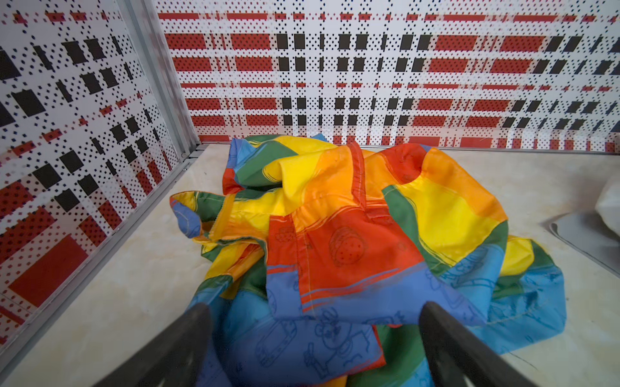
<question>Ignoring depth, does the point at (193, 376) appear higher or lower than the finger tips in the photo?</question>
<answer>In the photo, the point at (193, 376) appears lower than the finger tips.</answer>
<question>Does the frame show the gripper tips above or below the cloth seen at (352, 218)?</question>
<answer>The gripper tips appear below the cloth seen at (352, 218) in the frame.</answer>
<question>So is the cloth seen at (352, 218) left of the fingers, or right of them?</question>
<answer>I'm going with right.</answer>
